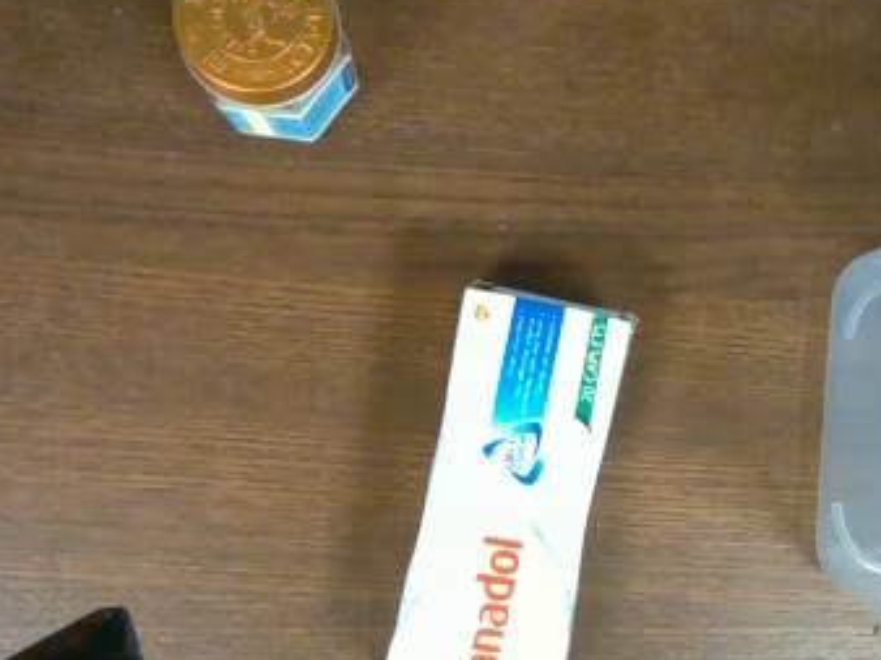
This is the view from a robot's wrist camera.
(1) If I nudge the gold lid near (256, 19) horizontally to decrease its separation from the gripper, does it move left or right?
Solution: Right
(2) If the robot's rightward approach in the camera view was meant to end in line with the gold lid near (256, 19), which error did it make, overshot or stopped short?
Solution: Overshot
